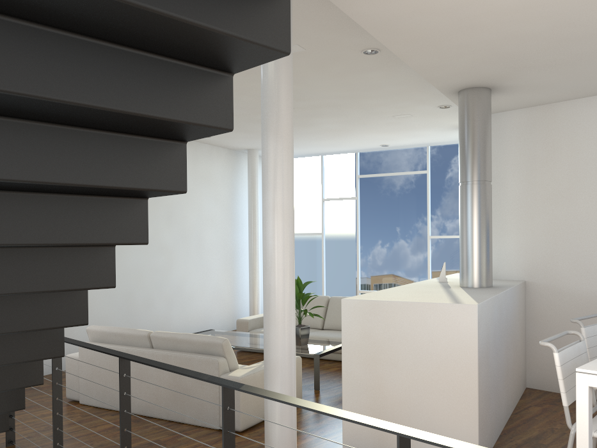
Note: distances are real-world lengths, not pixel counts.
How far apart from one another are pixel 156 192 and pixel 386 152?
6.22m

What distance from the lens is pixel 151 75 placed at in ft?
4.93

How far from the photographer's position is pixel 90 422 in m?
3.68

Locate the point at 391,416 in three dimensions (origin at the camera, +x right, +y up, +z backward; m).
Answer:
(0.50, -1.04, -3.01)

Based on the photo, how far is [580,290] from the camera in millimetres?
4131

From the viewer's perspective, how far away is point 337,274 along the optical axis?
8.07m

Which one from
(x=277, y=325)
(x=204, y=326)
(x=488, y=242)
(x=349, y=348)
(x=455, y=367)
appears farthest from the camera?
(x=204, y=326)

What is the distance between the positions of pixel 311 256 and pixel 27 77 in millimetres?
7088

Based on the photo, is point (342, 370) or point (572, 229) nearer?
point (342, 370)

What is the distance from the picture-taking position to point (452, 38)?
2.93 metres

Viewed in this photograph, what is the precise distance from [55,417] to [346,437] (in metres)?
1.53

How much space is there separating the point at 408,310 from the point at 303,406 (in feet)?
5.02

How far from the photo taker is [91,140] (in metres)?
1.64

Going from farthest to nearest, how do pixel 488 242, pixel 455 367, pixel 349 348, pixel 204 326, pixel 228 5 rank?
pixel 204 326 > pixel 488 242 > pixel 349 348 > pixel 455 367 > pixel 228 5

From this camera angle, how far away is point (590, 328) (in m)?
2.79

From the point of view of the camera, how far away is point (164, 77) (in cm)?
153

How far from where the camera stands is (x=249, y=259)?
7.55m

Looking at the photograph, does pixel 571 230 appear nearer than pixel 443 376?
No

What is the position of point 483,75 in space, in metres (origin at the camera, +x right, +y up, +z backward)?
(1.16, 0.93, -3.59)

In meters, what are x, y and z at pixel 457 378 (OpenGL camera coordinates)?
(0.81, -0.79, -2.84)

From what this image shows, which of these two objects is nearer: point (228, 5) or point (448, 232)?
point (228, 5)

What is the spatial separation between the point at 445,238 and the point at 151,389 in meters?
4.69

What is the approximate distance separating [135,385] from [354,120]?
3398 millimetres
